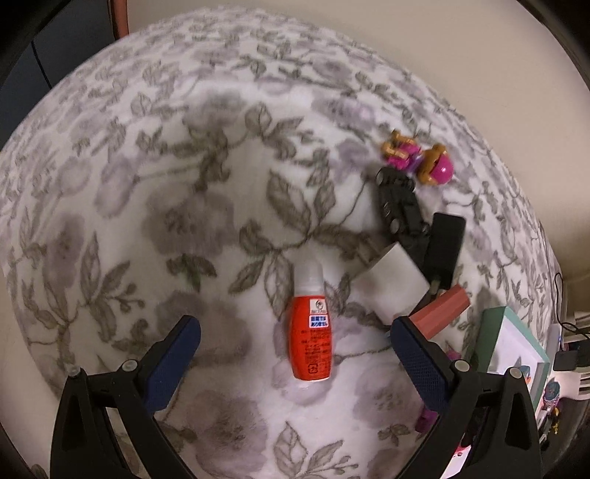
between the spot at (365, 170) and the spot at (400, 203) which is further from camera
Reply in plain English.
When the spot at (365, 170) and the spot at (400, 203) are compared by camera distance, the farther is the spot at (365, 170).
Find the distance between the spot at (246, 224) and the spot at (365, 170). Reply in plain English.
From the spot at (246, 224) to the spot at (365, 170) it is 11.8 cm.
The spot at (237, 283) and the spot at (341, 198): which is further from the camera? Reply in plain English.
Out of the spot at (237, 283) and the spot at (341, 198), the one further from the camera is the spot at (341, 198).
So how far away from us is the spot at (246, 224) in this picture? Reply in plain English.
The camera is separated from the spot at (246, 224) by 15.6 cm.
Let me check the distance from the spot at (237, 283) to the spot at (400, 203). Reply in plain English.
The Euclidean distance from the spot at (237, 283) to the spot at (400, 203) measures 13.3 cm.
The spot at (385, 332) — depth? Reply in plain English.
From the look of it, the spot at (385, 332) is 15.5 cm from the camera.
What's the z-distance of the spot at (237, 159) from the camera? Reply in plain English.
The scene depth at the spot at (237, 159) is 16.8 cm.
